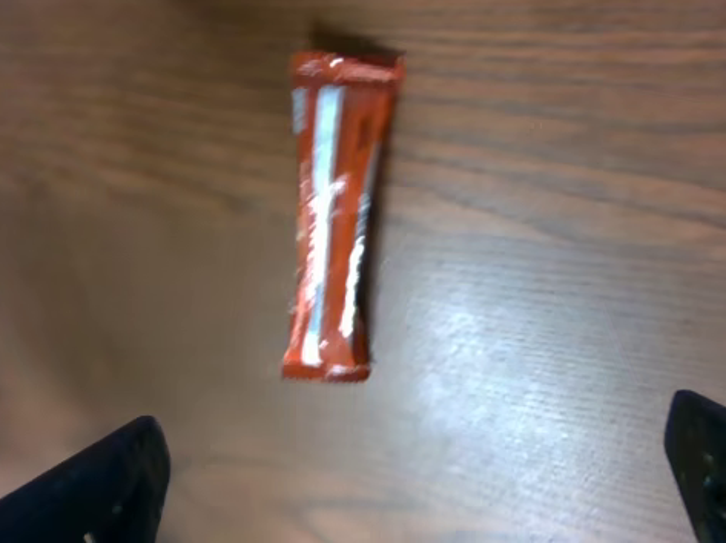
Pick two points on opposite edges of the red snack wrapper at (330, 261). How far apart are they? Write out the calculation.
Real size: about 16.6 cm
Edge pixels: (321, 379), (348, 58)
Apparent size = sqrt((348 - 321)^2 + (379 - 58)^2) = 322 px
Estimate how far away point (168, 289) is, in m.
0.322
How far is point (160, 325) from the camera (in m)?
0.336
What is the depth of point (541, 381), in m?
0.257
